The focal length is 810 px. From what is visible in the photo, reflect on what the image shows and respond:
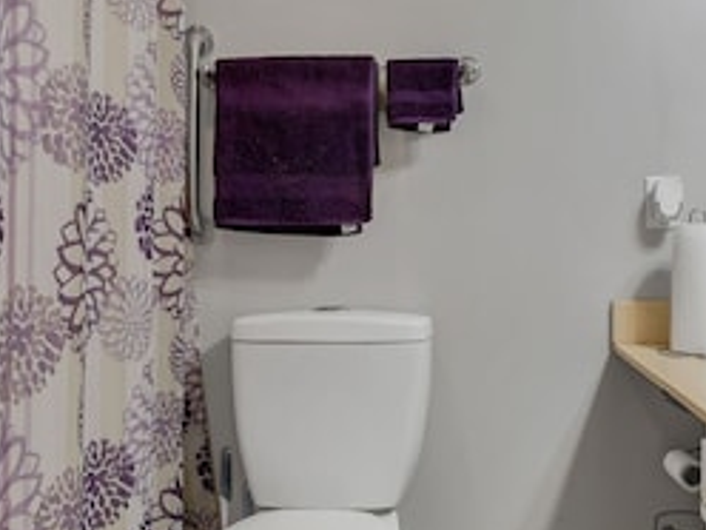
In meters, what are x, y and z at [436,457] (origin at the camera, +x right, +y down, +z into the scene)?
(0.20, 0.45, 1.96)

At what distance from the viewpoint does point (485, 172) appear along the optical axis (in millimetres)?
1911

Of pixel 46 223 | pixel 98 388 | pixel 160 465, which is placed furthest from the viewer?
pixel 160 465

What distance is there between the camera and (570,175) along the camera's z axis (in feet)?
6.24

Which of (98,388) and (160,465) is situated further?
(160,465)

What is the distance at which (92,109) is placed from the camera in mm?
1303

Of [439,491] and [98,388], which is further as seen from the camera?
[439,491]

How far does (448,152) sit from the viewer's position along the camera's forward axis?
6.28 feet

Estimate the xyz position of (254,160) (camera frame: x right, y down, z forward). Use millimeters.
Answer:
(-230, -247, 1880)

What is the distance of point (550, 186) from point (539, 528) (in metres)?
0.81

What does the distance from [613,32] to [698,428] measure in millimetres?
950

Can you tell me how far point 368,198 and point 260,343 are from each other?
409 mm

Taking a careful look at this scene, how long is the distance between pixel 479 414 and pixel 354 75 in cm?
85

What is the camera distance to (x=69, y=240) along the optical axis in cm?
123

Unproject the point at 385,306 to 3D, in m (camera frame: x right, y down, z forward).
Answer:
(0.08, 0.09, 1.94)

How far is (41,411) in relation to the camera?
1156mm

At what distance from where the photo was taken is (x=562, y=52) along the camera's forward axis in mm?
1887

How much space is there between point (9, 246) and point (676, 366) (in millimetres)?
1249

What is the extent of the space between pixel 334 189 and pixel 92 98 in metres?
0.68

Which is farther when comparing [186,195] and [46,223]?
[186,195]

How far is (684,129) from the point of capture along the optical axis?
1.89 m

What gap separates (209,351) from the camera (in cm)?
199

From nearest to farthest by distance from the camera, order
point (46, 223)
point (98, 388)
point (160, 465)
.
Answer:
point (46, 223), point (98, 388), point (160, 465)
